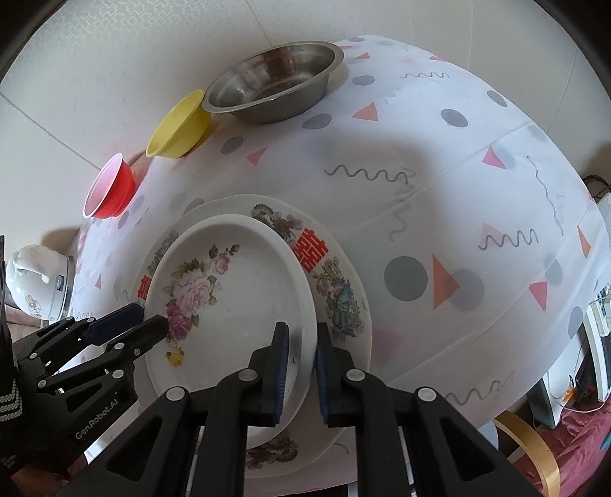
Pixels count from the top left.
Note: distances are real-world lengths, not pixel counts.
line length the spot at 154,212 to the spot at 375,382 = 30.0 cm
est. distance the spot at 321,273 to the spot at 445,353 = 9.8 cm
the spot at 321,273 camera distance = 13.2 cm
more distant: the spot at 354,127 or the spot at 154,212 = the spot at 154,212
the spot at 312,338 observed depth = 10.5 cm
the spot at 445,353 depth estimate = 12.3 cm
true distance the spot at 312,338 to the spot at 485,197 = 17.3 cm
